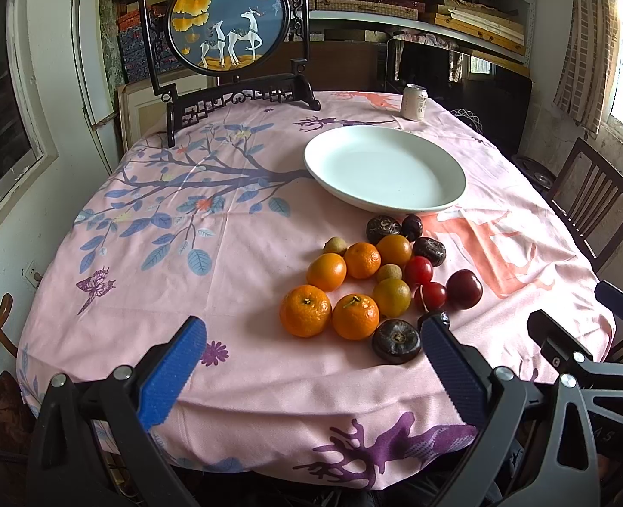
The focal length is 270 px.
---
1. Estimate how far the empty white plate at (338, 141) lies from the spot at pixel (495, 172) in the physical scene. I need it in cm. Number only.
31.9
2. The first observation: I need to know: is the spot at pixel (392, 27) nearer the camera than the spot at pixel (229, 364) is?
no
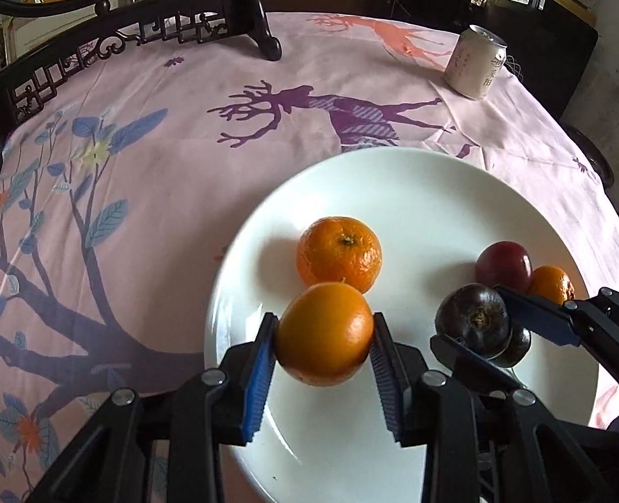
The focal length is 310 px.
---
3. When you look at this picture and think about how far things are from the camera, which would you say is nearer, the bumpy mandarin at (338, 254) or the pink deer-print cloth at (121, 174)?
bumpy mandarin
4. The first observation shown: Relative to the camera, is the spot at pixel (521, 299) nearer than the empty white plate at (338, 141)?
yes
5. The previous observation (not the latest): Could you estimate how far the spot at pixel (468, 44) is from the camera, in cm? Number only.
95.4
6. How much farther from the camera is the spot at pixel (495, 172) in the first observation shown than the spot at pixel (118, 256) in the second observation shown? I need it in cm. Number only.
23.6
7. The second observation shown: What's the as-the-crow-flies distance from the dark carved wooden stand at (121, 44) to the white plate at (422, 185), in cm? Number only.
37.0
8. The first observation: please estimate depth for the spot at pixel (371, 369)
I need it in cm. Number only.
18.6
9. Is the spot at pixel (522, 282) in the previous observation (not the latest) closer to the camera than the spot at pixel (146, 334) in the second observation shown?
no
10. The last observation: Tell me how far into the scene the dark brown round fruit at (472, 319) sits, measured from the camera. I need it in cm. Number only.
13.1
